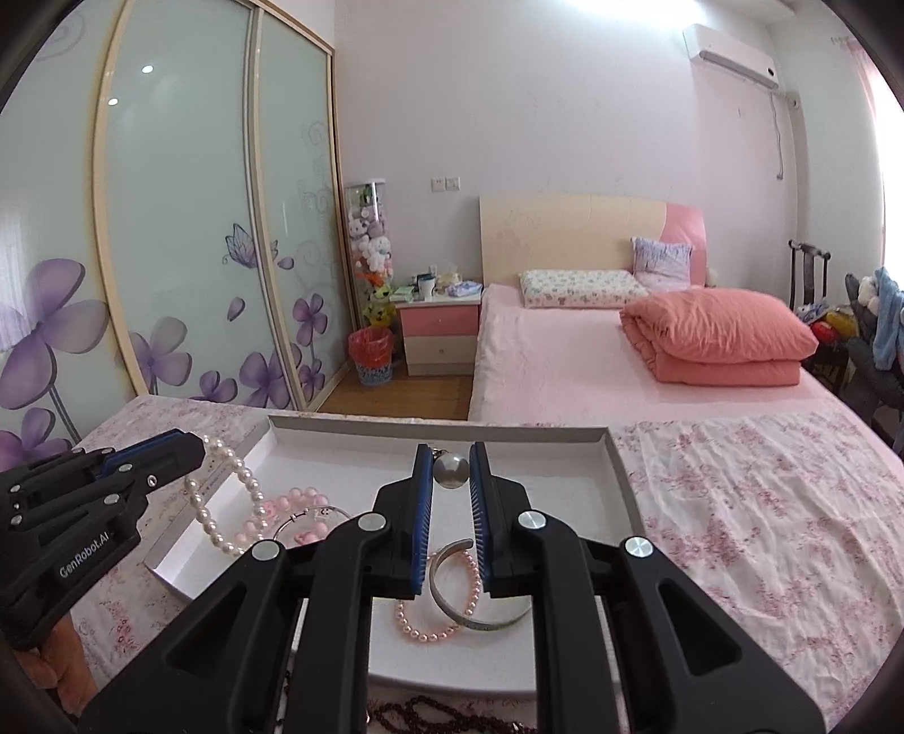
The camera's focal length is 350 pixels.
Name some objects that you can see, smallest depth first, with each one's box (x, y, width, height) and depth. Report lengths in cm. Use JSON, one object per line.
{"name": "pink pearl bracelet", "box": [395, 550, 86, 94], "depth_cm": 15.0}
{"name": "silver bangle", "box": [429, 539, 102, 93], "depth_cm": 15.1}
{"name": "white tray", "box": [145, 416, 497, 280], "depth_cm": 26.2}
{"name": "pink folded quilt", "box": [621, 288, 197, 77], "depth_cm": 83.5}
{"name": "floral pillow", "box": [520, 270, 128, 39], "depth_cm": 163.5}
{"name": "floral pillow", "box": [632, 237, 60, 55], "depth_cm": 170.6}
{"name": "pink nightstand", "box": [395, 294, 86, 81], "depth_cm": 192.3}

